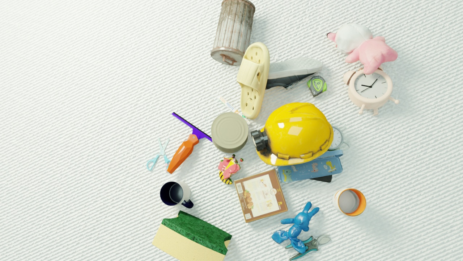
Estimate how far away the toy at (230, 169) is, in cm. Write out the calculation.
Edges: (232, 154), (232, 183)
Real span across the line of sight ≈ 9.6 cm
Apparent span = 183 − 154 = 29 px
Focal length ≈ 330 px
Depth = focal length × real span ÷ apparent span = 330 × 9.6 ÷ 29 = 109.2 cm
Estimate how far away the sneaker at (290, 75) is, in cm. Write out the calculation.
Edges: (267, 77), (322, 65)
Real span across the line of sight ≈ 19.1 cm
Apparent span = √((322 − 267)² + (77 − 65)²) = 56 px
Depth = focal length × real span ÷ apparent span = 330 × 19.1 ÷ 56 = 112.6 cm
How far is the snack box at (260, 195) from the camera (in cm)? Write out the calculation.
Edges: (239, 202), (281, 189)
Real span across the line of sight ≈ 14.5 cm
Apparent span = √((281 − 239)² + (202 − 189)²) = 44 px
Depth = focal length × real span ÷ apparent span = 330 × 14.5 ÷ 44 = 108.8 cm
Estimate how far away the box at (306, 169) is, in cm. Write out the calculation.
Edges: (278, 174), (340, 161)
Real span across the line of sight ≈ 20.5 cm
Apparent span = √((340 − 278)² + (174 − 161)²) = 63 px
Depth = focal length × real span ÷ apparent span = 330 × 20.5 ÷ 63 = 107.4 cm
